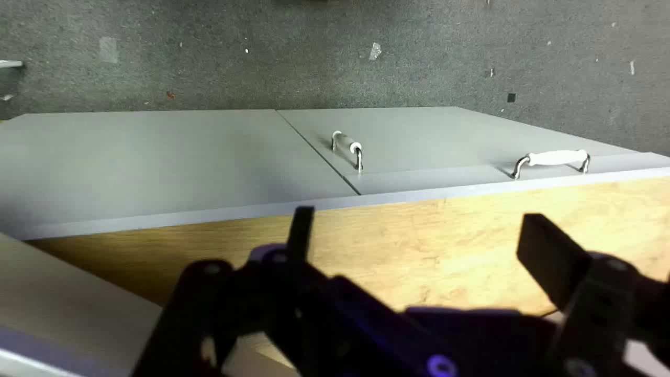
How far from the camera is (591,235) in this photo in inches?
23.31

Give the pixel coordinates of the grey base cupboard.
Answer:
(157, 157)

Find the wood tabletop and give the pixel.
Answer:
[445, 251]

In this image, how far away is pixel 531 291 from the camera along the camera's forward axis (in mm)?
597

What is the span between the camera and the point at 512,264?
561mm
